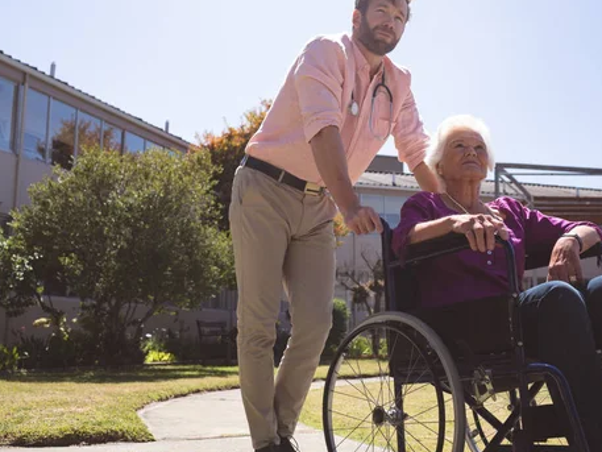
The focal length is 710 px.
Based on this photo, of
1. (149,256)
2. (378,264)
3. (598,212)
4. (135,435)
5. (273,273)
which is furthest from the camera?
(378,264)

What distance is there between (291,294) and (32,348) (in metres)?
10.00

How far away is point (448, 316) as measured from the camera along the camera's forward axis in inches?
90.3

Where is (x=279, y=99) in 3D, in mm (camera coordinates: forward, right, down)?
(2920, -86, -519)

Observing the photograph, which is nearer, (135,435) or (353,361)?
(353,361)

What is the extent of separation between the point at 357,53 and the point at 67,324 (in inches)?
540

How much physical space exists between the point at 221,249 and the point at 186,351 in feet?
11.5

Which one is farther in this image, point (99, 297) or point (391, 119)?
point (99, 297)

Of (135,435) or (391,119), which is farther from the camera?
(135,435)

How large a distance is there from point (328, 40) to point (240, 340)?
1.24m

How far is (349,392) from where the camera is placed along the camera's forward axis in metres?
2.93

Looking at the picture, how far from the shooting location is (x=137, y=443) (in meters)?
3.81

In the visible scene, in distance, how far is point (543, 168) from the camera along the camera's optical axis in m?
10.2

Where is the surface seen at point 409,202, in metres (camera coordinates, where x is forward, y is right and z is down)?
(2.64, 0.40, -0.09)

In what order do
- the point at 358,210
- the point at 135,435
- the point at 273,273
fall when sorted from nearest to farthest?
1. the point at 358,210
2. the point at 273,273
3. the point at 135,435

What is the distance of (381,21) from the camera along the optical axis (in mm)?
2840

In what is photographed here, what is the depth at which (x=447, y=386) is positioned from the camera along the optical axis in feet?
7.41

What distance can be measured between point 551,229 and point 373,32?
105 centimetres

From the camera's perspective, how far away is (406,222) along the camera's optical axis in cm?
252

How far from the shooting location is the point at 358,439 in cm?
314

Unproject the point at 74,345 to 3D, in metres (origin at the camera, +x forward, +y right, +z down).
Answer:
(12.38, -3.93, 2.08)

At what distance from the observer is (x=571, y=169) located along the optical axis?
1047cm

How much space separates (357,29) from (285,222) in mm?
848
